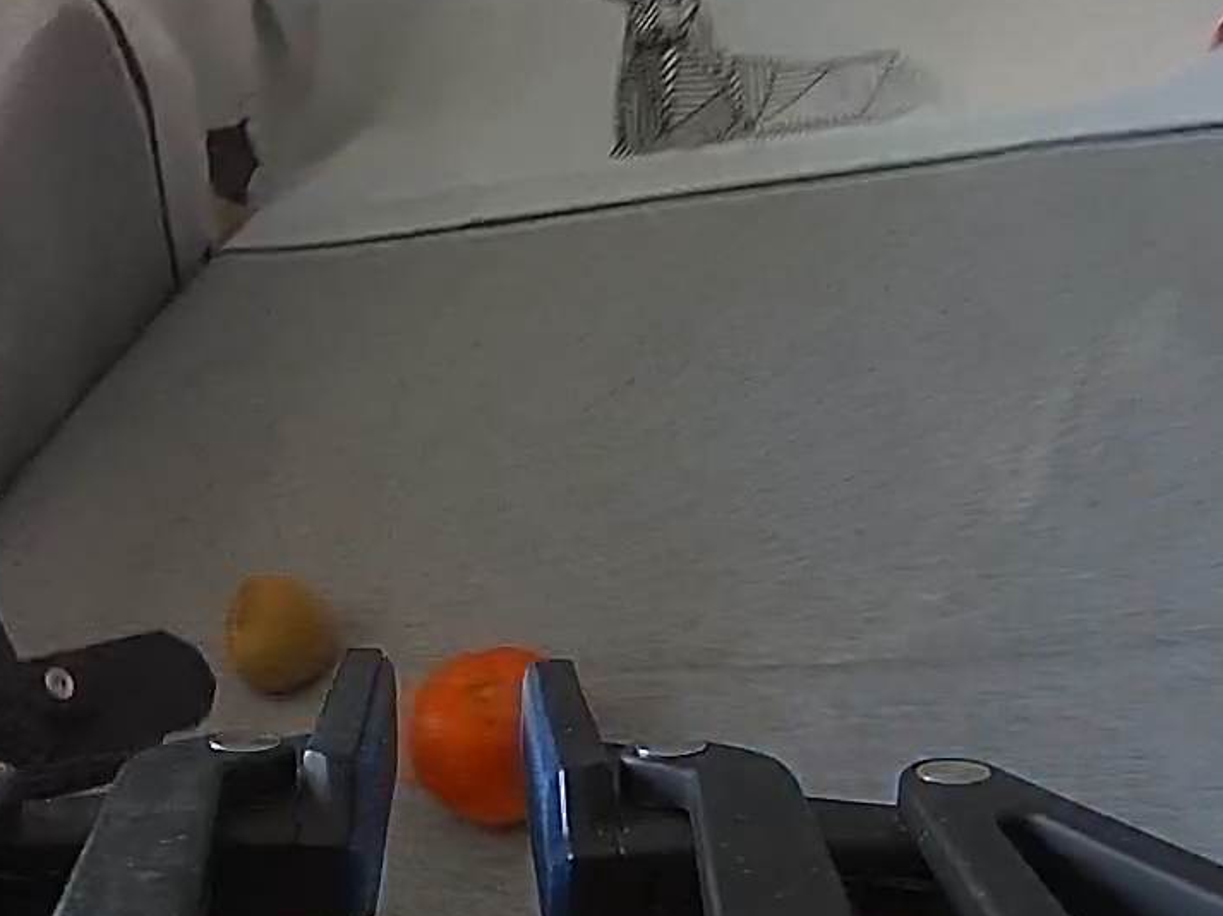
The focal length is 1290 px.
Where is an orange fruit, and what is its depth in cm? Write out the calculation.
Location: (465, 709)
Edge pixels: (460, 813), (480, 650)
Span in pixels = sqrt((480 - 460)^2 + (813 - 650)^2) = 164 px
Physical span ≈ 3.4 cm
Distance from the camera = focal length * physical span / span in pixels = 1290 * 3.4 / 164 = 26.7 cm
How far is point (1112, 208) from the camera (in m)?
0.350
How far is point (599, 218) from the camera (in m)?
0.445
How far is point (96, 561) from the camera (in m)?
0.369
